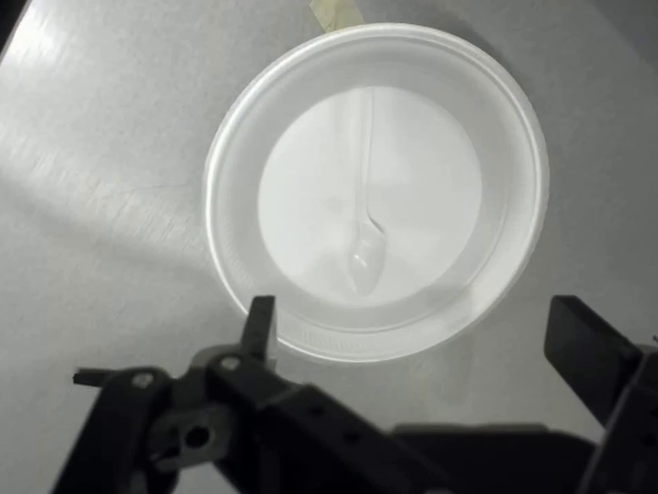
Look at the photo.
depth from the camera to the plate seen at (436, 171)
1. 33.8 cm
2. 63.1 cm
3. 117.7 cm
1
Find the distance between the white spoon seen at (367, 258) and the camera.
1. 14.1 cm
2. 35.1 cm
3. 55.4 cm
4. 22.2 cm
2
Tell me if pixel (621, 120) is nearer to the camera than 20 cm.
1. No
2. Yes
1
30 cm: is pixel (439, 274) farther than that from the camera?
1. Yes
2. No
1
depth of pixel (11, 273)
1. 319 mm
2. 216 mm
1
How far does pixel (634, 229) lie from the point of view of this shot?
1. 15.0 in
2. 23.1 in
1
